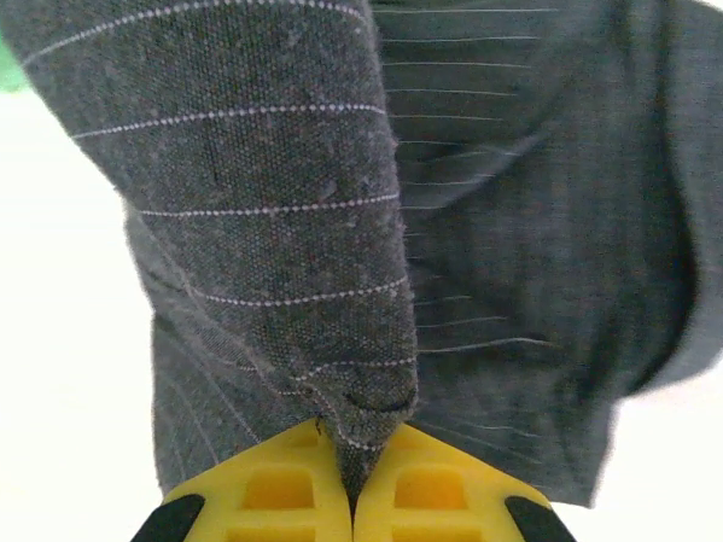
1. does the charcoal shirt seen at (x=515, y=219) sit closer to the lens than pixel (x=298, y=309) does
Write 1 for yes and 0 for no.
0
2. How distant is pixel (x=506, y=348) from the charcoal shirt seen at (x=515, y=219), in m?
It's about 0.061 m.
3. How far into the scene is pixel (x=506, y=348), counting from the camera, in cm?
Looks like 22.7 cm.
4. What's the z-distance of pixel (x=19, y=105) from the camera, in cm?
Its depth is about 27.0 cm.
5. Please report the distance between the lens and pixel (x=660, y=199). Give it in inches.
About 8.0 in.
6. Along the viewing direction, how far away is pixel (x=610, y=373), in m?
Estimated at 0.215 m.
